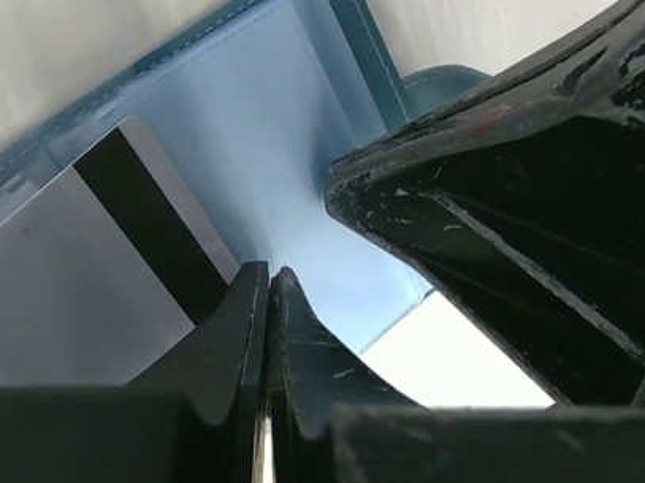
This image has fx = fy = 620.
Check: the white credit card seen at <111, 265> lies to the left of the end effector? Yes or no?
Yes

